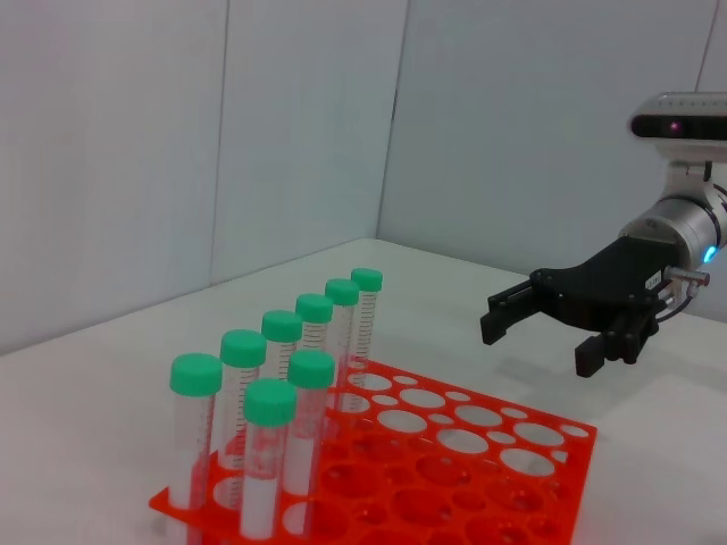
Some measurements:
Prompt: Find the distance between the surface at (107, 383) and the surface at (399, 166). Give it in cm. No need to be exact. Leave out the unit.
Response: 62

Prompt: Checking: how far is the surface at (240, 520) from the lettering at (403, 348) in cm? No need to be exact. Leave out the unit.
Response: Not in frame

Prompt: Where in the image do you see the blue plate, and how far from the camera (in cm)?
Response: Not visible

